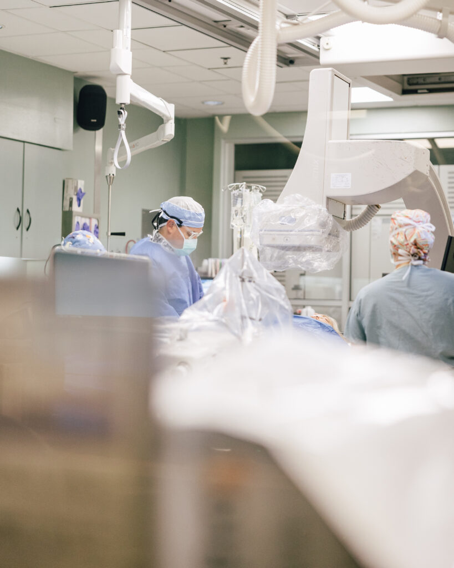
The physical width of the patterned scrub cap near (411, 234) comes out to 0.19 m.
